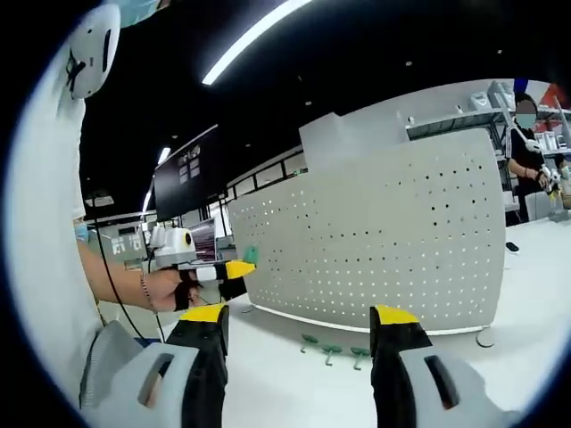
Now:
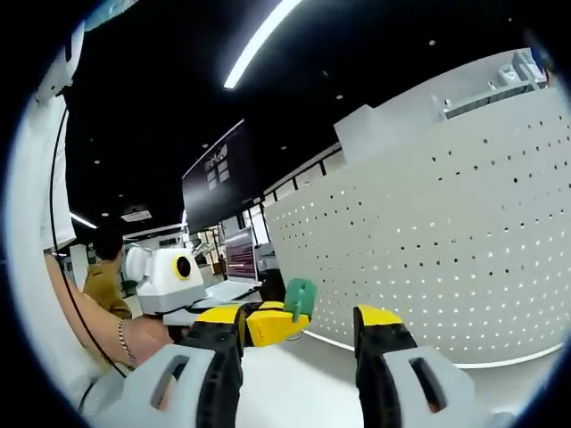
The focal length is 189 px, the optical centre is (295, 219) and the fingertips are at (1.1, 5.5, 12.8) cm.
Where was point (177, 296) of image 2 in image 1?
[185, 255]
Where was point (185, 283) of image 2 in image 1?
[188, 248]
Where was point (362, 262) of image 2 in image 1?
[315, 256]
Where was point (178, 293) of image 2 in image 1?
[186, 253]
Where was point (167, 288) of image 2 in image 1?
[180, 249]
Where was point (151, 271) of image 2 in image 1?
[169, 239]
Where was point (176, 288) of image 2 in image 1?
[185, 250]
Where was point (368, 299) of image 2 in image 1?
[318, 285]
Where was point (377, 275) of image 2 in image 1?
[327, 267]
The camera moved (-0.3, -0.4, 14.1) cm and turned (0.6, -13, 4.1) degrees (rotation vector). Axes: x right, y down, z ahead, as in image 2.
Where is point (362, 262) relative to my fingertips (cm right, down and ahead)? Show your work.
Same point in image 1: (315, 256)
Lens distortion: too large to triangulate
Depth ≈ 29.1 cm
Right of the camera ≈ 10.9 cm
Down from the camera ≈ 7.2 cm
Offset = (right, down, depth) - fingertips = (10.9, 7.2, 29.1) - (1.1, 5.5, 12.8) = (9.8, 1.7, 16.3) cm
Between the fingers? no
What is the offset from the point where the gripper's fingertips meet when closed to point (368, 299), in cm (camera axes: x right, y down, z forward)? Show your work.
Same point in image 1: (318, 285)
Lens distortion: too large to triangulate
Depth ≈ 29.0 cm
Right of the camera ≈ 12.7 cm
Down from the camera ≈ 13.9 cm
Offset = (right, down, depth) - fingertips = (12.7, 13.9, 29.0) - (1.1, 5.5, 12.8) = (11.6, 8.4, 16.2) cm
Between the fingers? no
